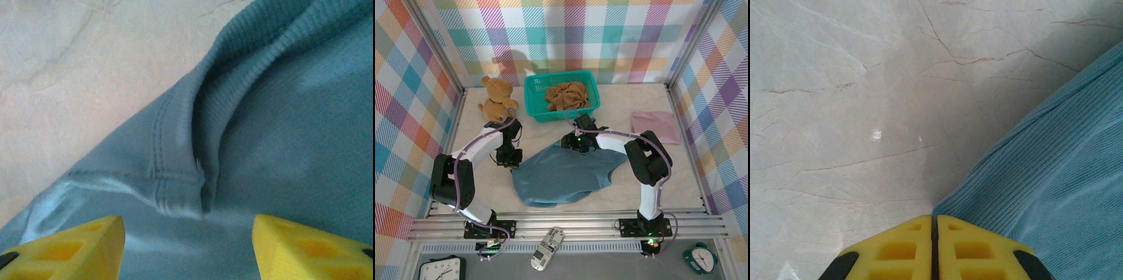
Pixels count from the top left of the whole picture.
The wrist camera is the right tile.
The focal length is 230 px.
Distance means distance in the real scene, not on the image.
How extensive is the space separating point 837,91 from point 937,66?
56 mm

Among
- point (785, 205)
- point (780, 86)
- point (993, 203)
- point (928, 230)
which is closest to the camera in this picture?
point (928, 230)

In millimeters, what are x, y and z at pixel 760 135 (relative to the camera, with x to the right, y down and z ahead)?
(-103, -3, 136)

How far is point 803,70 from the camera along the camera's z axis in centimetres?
11.7

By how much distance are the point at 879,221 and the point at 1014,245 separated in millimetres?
129

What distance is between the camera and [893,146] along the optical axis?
141 mm

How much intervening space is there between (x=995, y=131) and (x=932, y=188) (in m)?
0.06

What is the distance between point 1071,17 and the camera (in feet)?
0.35

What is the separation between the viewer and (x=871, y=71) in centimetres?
11.8

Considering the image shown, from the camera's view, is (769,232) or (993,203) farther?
(769,232)

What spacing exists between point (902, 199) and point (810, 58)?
104 millimetres

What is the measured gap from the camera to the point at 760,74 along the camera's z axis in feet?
0.39

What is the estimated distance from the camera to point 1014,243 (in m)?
0.07

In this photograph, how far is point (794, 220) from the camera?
0.17 meters

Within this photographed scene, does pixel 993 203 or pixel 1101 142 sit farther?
pixel 1101 142

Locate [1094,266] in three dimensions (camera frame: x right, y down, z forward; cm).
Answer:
(13.4, 10.4, 18.8)

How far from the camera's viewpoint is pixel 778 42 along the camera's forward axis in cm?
11.1
